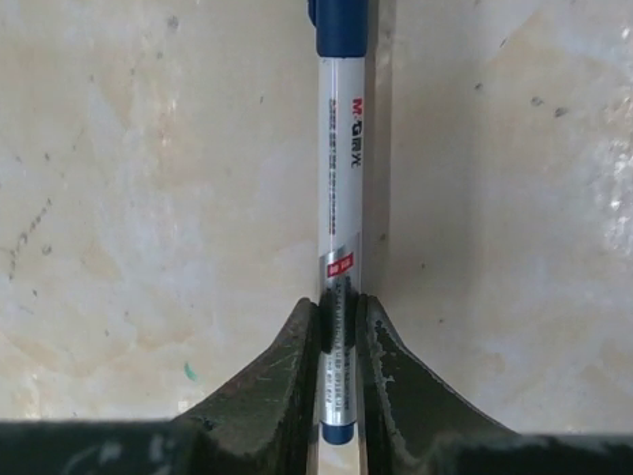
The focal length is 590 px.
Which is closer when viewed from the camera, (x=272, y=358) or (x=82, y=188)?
(x=272, y=358)

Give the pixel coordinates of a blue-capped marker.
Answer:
(339,168)

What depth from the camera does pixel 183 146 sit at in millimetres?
152

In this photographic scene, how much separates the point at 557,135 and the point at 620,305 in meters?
0.04

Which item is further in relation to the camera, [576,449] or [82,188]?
[82,188]

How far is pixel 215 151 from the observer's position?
0.15 m

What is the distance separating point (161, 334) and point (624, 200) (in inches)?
5.11

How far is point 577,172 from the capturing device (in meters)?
0.13

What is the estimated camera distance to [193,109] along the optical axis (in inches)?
5.82

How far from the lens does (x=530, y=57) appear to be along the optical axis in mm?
123

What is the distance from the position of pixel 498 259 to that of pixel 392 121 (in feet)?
0.14

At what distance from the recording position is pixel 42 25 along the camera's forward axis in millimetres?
150

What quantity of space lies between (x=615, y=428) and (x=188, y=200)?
12.8 centimetres

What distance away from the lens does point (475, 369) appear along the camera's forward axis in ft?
0.51

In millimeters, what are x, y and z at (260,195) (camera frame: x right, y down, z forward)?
(-14, -11, 152)

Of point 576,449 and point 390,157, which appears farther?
point 390,157

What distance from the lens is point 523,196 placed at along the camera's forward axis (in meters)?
0.13

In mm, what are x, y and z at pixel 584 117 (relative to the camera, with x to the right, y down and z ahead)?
(59, -26, 124)
